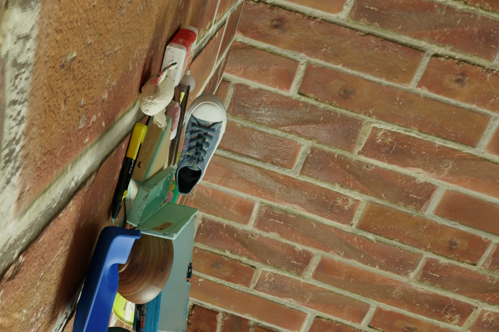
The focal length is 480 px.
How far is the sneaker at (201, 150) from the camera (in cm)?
99.6
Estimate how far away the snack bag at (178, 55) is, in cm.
84.5
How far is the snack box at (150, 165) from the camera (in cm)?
89.1
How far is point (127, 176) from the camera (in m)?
0.748
